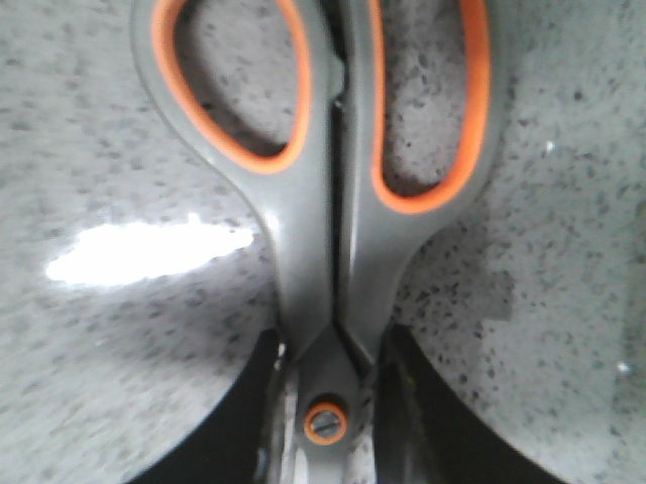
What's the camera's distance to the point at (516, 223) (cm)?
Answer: 12.9 cm
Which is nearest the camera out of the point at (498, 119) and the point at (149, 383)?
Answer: the point at (498, 119)
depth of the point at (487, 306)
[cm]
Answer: 13.3 cm
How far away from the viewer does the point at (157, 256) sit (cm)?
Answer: 12.8 cm
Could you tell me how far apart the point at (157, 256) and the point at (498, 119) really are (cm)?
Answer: 8.9 cm
